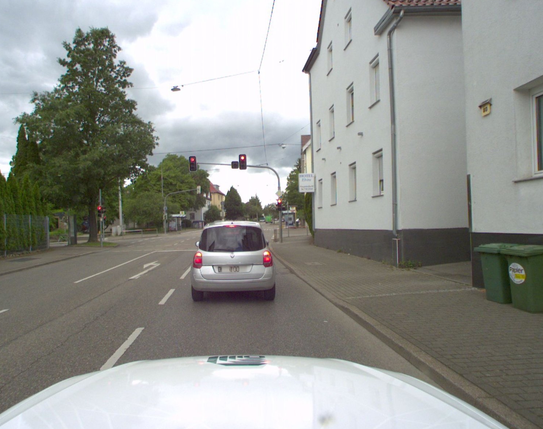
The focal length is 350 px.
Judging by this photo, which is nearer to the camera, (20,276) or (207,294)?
(207,294)

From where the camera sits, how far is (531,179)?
6045 mm

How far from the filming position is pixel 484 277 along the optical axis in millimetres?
6289

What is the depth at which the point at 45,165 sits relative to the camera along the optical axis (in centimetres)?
2912

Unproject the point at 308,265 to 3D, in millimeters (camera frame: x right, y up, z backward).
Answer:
(1118, -1607, -11549)

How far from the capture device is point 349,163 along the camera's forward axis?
1423 centimetres

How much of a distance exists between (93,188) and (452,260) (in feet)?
82.8

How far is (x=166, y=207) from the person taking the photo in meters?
48.3

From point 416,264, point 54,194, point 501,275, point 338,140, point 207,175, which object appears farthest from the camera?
point 207,175

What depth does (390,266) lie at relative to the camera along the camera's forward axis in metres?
10.5

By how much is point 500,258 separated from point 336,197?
10.2 m

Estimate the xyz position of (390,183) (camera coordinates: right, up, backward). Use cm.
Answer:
(343, 89, -1098)

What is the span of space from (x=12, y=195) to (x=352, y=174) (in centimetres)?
1708

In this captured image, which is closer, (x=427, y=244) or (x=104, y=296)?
(x=104, y=296)

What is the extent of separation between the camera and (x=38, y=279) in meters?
10.1

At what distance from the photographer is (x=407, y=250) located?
10.3 metres

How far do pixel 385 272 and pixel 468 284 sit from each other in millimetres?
2284

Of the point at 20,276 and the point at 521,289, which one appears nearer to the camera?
the point at 521,289

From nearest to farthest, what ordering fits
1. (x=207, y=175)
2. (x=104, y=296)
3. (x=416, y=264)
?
(x=104, y=296) < (x=416, y=264) < (x=207, y=175)

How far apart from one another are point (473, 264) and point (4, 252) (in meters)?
19.2

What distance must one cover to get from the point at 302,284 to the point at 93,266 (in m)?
9.10

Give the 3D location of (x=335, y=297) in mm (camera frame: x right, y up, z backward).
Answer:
(1185, -1577, -6979)

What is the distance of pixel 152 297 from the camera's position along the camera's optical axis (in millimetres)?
6971
